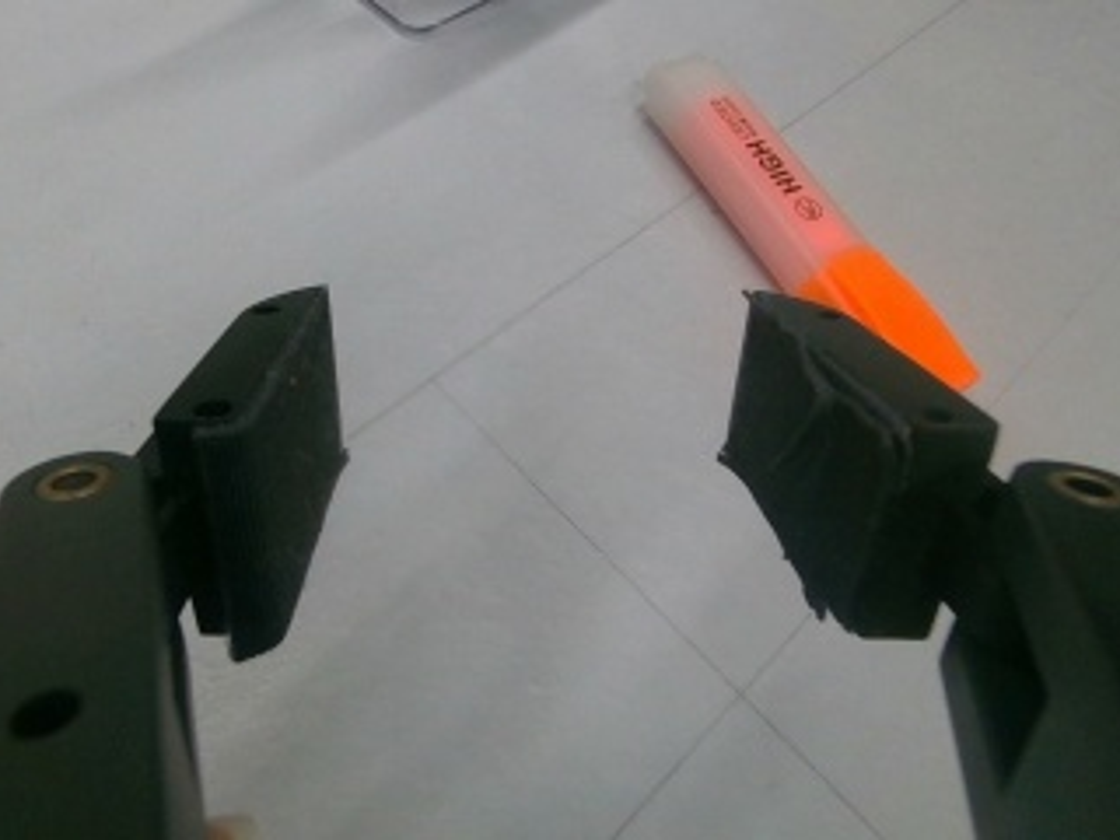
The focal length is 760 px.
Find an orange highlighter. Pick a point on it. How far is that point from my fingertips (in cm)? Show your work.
Where the fingertips would meet: pixel (520, 387), depth: about 10.8 cm
Orange highlighter: pixel (827, 271), depth: about 18.3 cm
Forward = object depth - fingertip depth = 18.3 - 10.8 = 7.5 cm
Right of the fingertips: about 7.7 cm
Down from the fingertips: about -3.1 cm
Total distance = sqrt(forward^2 + right^2 + down^2) = sqrt(7.5^2 + 7.7^2 + (-3.1)^2) = 11.2 cm
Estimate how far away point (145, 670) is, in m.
0.055
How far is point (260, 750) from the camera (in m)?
0.135
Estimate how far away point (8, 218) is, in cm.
18.9
